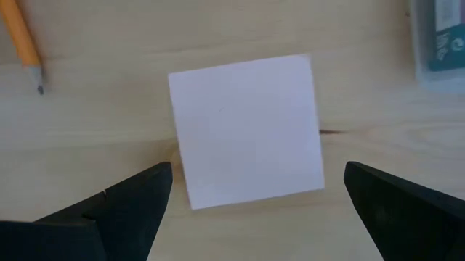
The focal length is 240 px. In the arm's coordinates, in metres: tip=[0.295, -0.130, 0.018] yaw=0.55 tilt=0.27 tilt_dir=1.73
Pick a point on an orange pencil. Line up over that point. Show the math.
Orange pencil: pixel (13, 20)
Spot straight below the gripper: (248, 162)
Offset right in the image: about -0.121 m
Offset up in the image: about 0.076 m
Image right, in the arm's axes = (cos(yaw), sin(yaw)) = (cos(0.55), sin(0.55)) = (0.853, 0.523)
Image up, in the arm's axes = (-sin(yaw), cos(yaw)) = (-0.523, 0.853)
Move = offset right * image right + offset up * image up = -0.121 * (0.853, 0.523) + 0.076 * (-0.523, 0.853) = (-0.143, 0.002) m
New position = tip + move = (0.295, -0.130) + (-0.143, 0.002) = (0.152, -0.128) m
Distance to move = sqrt((-0.143)^2 + 0.002^2) = 0.143 m
Already lined up (within 0.02 m)? 0.143 >= 0.02, so no
